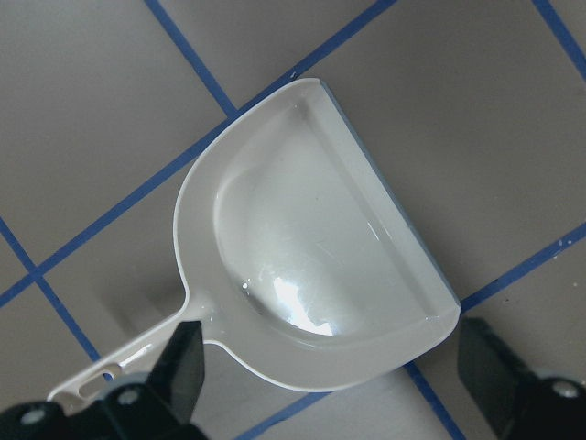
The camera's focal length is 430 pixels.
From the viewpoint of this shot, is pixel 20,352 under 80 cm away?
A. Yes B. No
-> A.
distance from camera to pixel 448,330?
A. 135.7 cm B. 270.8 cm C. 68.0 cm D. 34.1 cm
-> D.
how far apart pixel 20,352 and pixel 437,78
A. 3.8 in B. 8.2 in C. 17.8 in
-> C.
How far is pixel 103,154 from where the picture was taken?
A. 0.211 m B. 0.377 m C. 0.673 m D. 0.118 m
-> B.
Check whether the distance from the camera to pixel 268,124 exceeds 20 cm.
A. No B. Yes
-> B.
